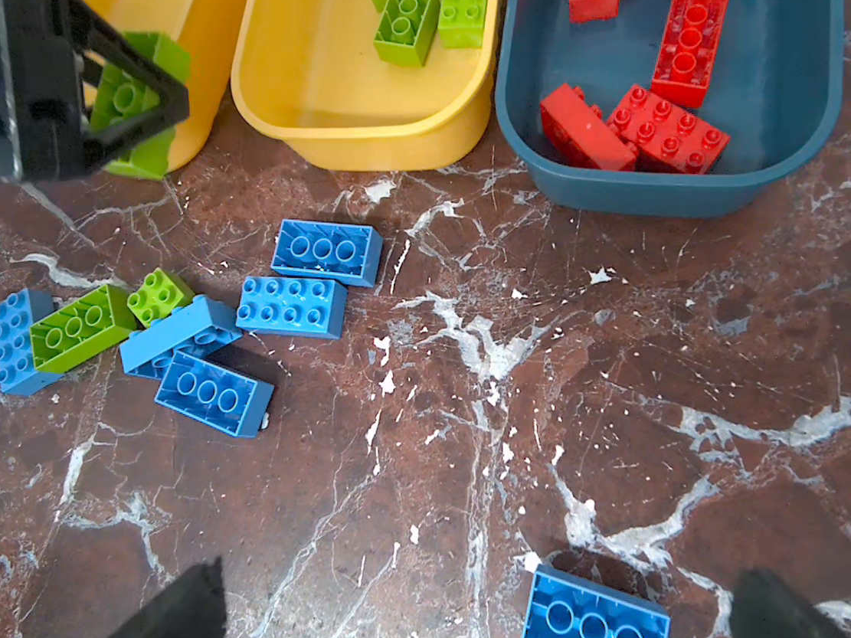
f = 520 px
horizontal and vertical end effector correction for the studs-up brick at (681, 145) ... 4.9 inches to the right, 1.0 inches up
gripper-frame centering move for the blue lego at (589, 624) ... 2.4 inches to the right, 6.3 inches down
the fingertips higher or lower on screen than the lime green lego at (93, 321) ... lower
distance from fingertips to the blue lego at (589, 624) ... 7.7 inches
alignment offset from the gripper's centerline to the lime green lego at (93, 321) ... 10.0 inches to the left, 3.5 inches down
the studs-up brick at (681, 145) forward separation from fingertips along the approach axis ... 9.4 inches
